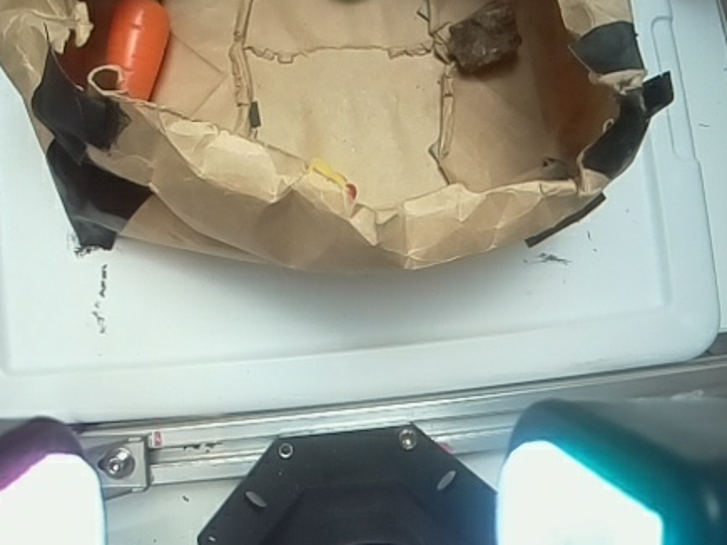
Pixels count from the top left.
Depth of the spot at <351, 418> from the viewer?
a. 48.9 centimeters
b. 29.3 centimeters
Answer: b
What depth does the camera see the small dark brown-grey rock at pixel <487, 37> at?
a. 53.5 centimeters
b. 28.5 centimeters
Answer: b
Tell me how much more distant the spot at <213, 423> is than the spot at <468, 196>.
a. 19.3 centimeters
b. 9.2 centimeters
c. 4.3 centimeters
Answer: b
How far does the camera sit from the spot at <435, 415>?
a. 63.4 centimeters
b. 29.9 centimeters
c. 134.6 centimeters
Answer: b
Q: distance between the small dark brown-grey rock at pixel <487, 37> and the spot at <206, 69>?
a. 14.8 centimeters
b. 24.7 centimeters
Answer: a
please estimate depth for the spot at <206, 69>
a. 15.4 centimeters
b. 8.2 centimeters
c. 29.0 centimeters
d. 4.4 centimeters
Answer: c
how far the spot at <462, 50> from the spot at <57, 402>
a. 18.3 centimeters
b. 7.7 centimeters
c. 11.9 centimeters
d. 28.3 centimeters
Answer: d
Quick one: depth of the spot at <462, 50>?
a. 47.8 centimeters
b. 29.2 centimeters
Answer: b
